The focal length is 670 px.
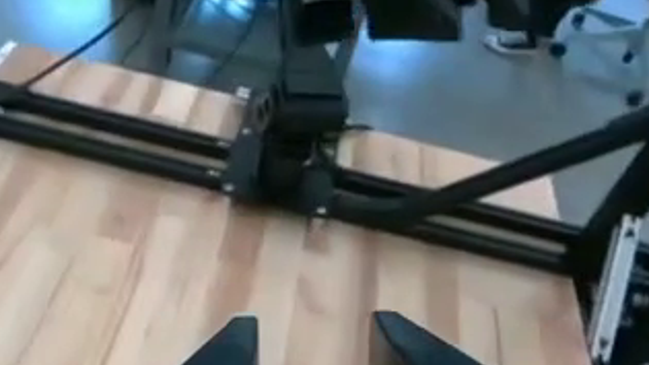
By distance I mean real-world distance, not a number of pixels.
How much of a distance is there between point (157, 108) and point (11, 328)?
36.9 centimetres

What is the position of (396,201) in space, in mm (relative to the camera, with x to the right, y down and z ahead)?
(81, 23, 790)

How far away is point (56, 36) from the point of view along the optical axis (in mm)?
2411

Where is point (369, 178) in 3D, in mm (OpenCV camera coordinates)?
(52, -3, 831)

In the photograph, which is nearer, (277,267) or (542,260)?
(277,267)

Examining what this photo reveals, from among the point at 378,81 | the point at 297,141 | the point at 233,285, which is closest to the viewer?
the point at 233,285

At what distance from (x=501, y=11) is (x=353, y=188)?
1.474 ft

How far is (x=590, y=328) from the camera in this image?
2.483 ft

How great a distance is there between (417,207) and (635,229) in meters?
0.230

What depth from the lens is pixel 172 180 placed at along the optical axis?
769mm

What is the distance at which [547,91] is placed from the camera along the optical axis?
2.954 m

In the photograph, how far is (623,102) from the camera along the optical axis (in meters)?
3.049

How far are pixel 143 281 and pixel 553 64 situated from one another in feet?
9.366

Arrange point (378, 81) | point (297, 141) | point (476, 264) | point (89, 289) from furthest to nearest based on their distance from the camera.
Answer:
1. point (378, 81)
2. point (476, 264)
3. point (297, 141)
4. point (89, 289)

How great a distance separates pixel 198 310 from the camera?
0.642 meters

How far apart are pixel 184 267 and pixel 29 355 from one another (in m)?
0.179

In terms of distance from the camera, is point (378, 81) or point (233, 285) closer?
point (233, 285)

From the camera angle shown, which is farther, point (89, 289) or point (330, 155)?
point (330, 155)

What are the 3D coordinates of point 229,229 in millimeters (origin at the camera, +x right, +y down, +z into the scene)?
(-107, 53, 732)

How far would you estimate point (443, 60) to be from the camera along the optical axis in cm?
294.5

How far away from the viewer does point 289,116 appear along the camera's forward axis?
684 millimetres

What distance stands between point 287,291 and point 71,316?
21.9cm

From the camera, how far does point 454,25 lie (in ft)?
1.169
